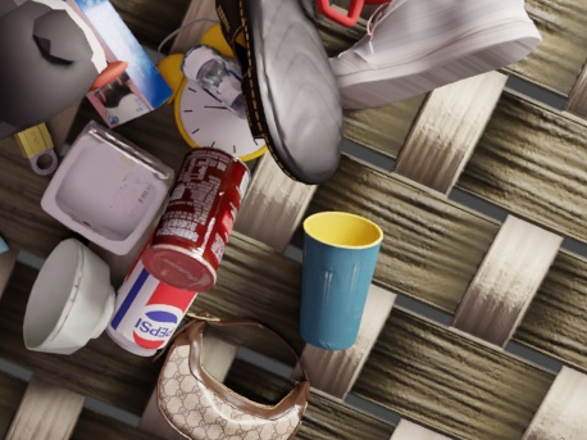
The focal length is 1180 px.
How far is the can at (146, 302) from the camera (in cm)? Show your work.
Edge pixels: (164, 283), (124, 350)
True size ≈ 7.9 cm
Size in the image = √((164 - 124)² + (350 - 283)²) = 78 px
Distance = focal length · true size / size in the image = 1180 · 7.9 / 78 = 119.5 cm
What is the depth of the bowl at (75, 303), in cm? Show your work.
Edge pixels: (67, 238), (67, 355)
True size ≈ 11.7 cm
Size in the image = 355 - 238 = 117 px
Distance = focal length · true size / size in the image = 1180 · 11.7 / 117 = 118.0 cm
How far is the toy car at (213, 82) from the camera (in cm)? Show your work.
Edge pixels: (181, 64), (245, 109)
True size ≈ 7.3 cm
Size in the image = √((245 - 181)² + (109 - 64)²) = 78 px
Distance = focal length · true size / size in the image = 1180 · 7.3 / 78 = 110.4 cm
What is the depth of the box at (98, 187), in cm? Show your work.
Edge pixels: (60, 163), (155, 220)
True size ≈ 10.6 cm
Size in the image = √((155 - 60)² + (220 - 163)²) = 111 px
Distance = focal length · true size / size in the image = 1180 · 10.6 / 111 = 112.7 cm
